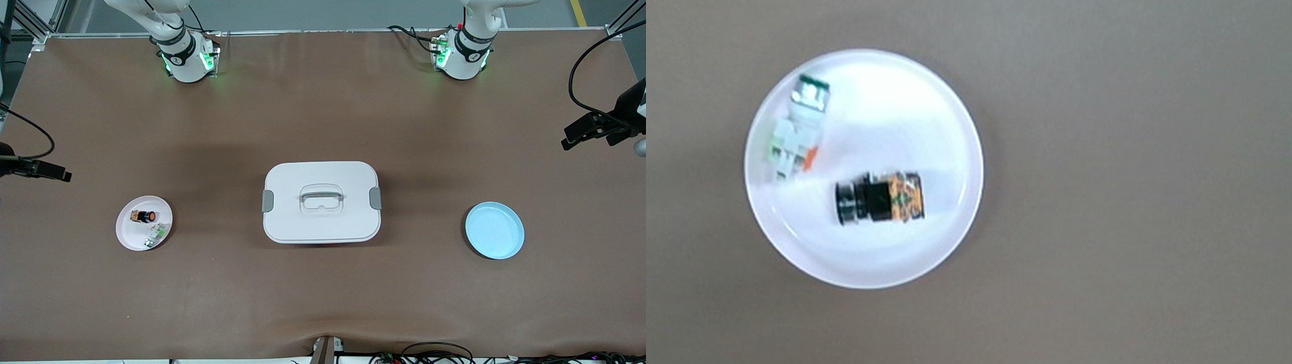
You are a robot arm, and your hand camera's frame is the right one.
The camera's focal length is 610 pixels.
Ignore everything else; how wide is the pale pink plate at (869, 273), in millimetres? Best guess: 185 millimetres.
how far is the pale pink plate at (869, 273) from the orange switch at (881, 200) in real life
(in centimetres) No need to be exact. Looks like 7 centimetres.
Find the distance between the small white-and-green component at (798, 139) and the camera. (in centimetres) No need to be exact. It's roughly 45 centimetres from the lens.
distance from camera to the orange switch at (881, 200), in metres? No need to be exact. Close to 0.47 metres.
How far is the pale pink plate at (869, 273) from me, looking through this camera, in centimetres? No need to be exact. Roughly 50 centimetres.
